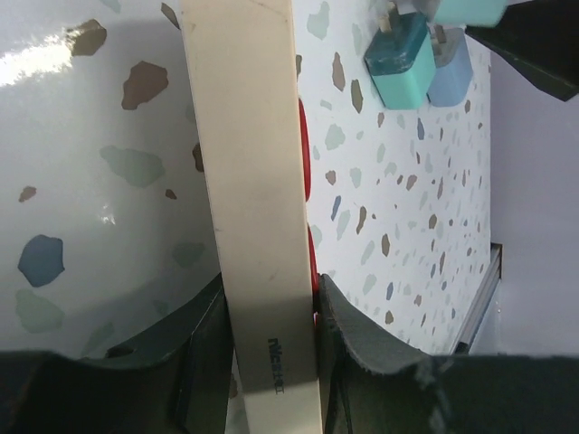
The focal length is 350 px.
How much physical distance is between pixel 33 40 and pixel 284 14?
7.0 cm

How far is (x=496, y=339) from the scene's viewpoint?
27.63 inches

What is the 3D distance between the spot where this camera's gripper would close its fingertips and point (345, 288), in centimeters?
10.7

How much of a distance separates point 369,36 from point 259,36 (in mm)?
156

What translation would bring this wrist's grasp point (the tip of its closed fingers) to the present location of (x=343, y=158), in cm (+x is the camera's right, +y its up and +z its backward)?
(3.8, 6.2, -6.9)

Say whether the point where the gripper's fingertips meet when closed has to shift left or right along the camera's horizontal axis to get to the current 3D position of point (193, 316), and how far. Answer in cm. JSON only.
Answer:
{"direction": "left", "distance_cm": 1.9}

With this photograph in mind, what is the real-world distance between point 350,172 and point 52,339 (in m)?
0.175

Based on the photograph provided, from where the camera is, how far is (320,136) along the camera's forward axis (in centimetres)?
19.7

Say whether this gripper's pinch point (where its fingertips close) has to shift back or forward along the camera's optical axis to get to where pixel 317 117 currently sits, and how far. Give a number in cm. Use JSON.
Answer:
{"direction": "forward", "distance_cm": 4.5}

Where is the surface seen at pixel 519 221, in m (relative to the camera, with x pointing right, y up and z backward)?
(0.354, -0.002, -0.551)

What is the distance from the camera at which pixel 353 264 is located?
0.810 ft

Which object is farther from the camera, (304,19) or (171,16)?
(304,19)

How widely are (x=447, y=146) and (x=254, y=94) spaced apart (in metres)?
0.307

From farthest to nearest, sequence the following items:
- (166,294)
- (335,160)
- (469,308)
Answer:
(469,308)
(335,160)
(166,294)

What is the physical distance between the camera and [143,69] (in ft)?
0.393

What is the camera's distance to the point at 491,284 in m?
0.593

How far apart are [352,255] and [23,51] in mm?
200

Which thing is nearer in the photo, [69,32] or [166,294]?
[69,32]

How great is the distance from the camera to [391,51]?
0.687 feet

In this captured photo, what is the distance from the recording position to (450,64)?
0.847 ft

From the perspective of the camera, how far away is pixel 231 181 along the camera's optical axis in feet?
0.331

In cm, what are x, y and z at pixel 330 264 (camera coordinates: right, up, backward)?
(2.3, -2.8, -22.6)

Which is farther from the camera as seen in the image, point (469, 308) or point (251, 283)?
point (469, 308)

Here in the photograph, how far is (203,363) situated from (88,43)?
100mm

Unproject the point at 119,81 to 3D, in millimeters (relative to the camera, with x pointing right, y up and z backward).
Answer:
(-58, 45, -115)

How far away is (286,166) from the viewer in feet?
0.335

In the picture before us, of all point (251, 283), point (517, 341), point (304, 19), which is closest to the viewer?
point (251, 283)
